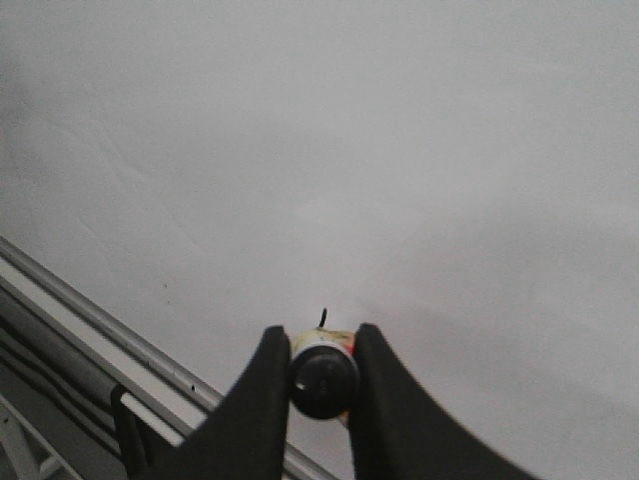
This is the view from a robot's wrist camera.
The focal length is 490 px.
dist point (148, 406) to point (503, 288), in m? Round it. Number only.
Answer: 0.36
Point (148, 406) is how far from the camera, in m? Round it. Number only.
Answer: 0.43
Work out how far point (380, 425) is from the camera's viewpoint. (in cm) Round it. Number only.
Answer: 7
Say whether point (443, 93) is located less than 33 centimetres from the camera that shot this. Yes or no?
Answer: Yes.
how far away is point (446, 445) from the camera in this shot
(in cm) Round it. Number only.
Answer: 7
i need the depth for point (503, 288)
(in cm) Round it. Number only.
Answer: 17
